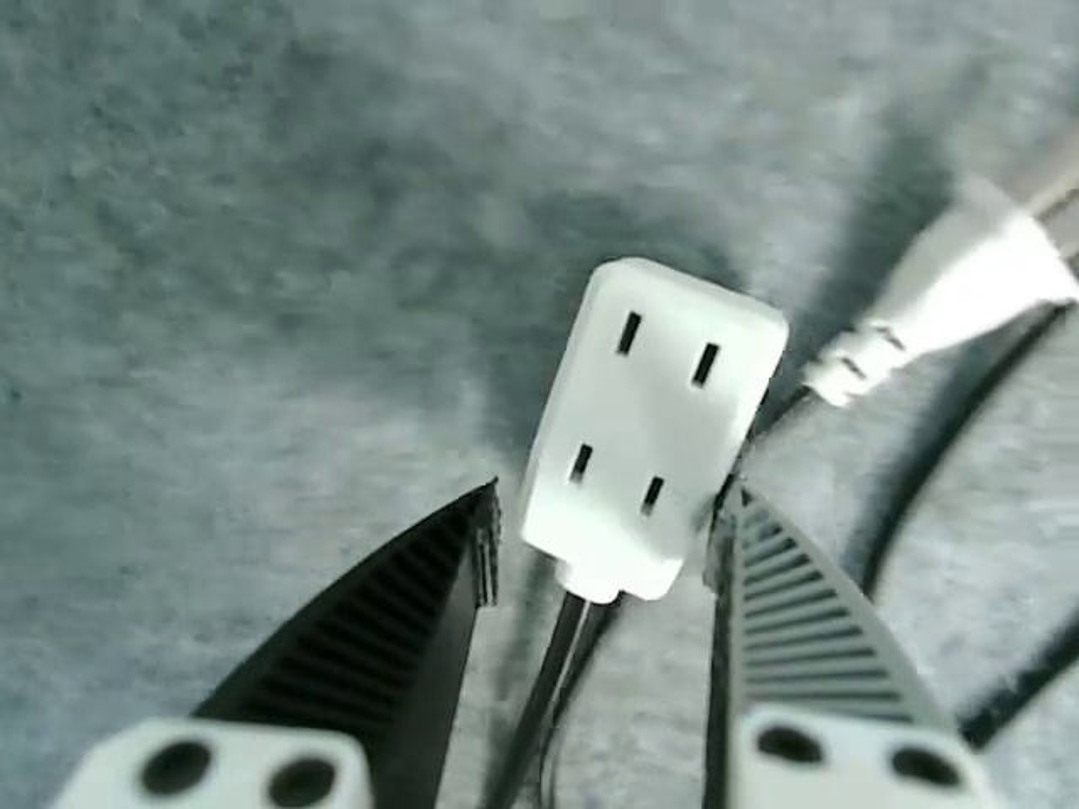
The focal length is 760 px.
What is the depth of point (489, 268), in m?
0.141
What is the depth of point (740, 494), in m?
0.121
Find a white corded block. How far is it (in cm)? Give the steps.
Location: (671, 354)
Opposite edges: (582, 597), (699, 281)
Span in pixels = sqrt((699 - 582)^2 + (597 - 281)^2) = 337 px
Physical span ≈ 5.8 cm
Depth = focal length * physical span / span in pixels = 760 * 5.8 / 337 = 13.1 cm
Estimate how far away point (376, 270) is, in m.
0.143
